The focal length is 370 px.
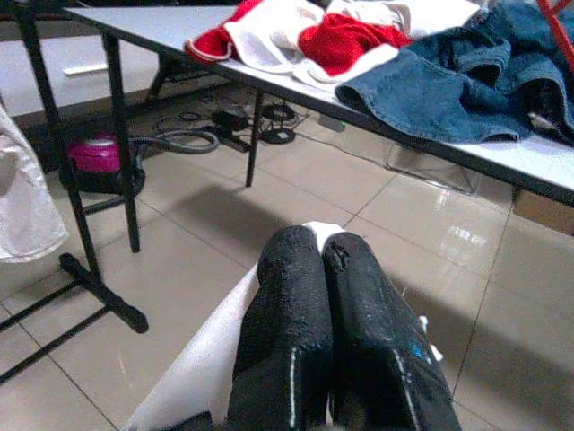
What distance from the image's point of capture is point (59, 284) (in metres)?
1.01

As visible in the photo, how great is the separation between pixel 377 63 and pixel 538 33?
213 millimetres

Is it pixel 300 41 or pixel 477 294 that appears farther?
pixel 477 294

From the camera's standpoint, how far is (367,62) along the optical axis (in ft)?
1.82

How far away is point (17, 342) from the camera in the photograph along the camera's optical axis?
2.854ft

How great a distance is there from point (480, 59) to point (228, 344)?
54.2cm

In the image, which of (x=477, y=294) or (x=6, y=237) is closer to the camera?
(x=6, y=237)

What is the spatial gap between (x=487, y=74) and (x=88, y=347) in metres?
1.00

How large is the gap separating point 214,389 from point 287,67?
57.5 cm

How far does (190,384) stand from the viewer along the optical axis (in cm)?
8.6

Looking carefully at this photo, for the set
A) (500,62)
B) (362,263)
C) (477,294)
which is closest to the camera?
(362,263)

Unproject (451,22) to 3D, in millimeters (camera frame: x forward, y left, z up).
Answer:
(558, -248, 299)

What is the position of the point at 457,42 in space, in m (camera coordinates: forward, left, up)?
(0.535, -0.247, 0.257)

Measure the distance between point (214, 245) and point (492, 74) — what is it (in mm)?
935

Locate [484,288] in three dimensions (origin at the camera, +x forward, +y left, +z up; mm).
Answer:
(1219, -651, -242)

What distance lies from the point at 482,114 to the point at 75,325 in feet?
3.29

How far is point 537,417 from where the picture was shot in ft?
2.92

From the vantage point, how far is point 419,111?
1.519ft

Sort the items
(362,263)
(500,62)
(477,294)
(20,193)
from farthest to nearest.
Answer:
(477,294)
(20,193)
(500,62)
(362,263)

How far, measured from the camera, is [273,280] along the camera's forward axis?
0.07 metres

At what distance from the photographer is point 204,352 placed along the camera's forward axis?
0.273ft

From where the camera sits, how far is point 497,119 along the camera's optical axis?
0.51m

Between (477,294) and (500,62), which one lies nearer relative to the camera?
(500,62)
